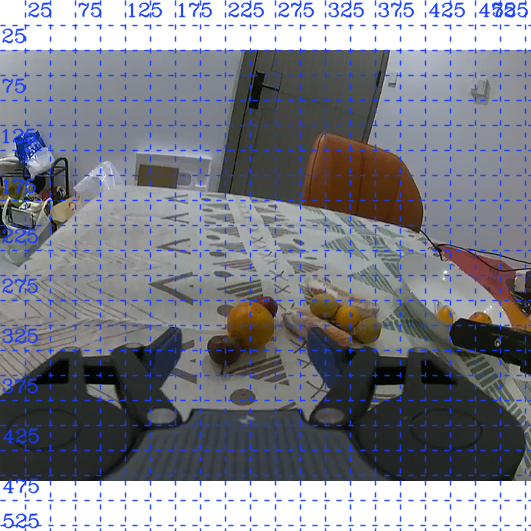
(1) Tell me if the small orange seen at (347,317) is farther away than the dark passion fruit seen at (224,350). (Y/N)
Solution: Y
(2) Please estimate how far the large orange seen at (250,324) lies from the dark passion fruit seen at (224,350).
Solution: 1.2 inches
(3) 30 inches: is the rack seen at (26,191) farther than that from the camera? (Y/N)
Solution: Y
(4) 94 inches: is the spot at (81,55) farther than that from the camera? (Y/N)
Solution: N
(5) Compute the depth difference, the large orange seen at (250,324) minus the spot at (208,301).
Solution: -1.7 inches
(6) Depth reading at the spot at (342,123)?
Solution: 64.1 inches
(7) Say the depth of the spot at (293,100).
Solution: 59.4 inches
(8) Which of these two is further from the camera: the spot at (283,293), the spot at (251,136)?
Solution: the spot at (251,136)
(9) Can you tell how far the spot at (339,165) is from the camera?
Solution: 31.3 inches
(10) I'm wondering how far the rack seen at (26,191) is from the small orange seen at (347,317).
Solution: 75.5 inches
